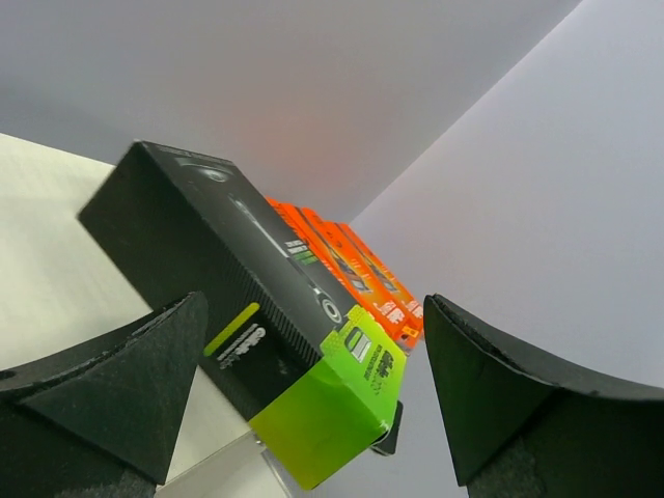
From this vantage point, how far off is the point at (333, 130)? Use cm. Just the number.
46.2

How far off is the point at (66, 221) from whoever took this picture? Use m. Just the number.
0.198

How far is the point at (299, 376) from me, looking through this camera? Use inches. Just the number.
7.2

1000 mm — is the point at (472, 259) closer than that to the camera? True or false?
True.

